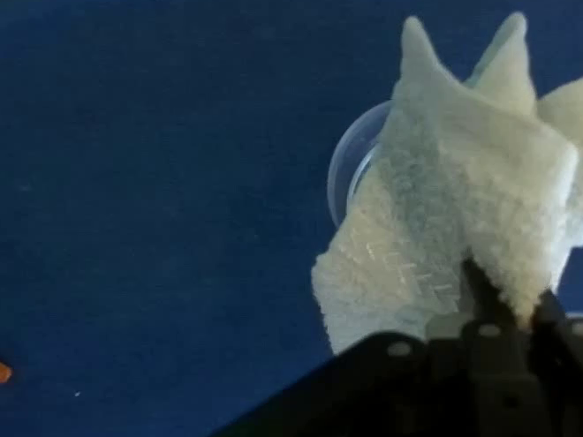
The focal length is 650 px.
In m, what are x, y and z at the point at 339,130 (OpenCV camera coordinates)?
(0.027, -0.049, 0.357)

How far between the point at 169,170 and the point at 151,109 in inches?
1.33

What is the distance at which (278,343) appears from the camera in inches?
15.40

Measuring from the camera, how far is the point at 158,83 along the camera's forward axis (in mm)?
358

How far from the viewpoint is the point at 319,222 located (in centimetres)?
37.1

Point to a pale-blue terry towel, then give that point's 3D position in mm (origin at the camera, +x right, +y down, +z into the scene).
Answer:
(470, 177), at (41, -9, 143)

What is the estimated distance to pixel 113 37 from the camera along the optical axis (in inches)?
13.92

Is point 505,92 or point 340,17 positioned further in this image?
point 340,17

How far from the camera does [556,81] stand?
1.117ft

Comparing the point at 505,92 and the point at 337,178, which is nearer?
the point at 505,92

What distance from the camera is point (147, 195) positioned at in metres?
0.374

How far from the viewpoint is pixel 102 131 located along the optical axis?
367 millimetres

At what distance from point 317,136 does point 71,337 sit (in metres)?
0.185

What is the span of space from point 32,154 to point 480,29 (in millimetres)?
250

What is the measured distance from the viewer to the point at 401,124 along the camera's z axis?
0.159 metres

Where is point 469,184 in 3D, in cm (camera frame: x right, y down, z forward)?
(4.0, -0.8, 14.3)

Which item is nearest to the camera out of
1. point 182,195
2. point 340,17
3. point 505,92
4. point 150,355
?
point 505,92

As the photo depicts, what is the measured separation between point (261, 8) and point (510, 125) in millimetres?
231
